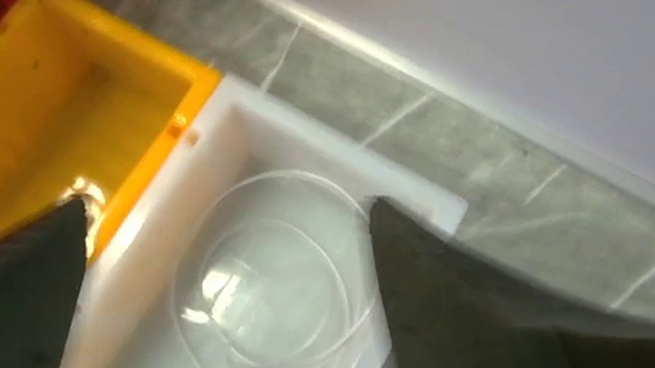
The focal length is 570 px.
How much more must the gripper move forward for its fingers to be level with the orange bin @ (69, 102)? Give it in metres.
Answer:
roughly 0.161 m
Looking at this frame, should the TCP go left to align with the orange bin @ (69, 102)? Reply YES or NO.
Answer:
YES
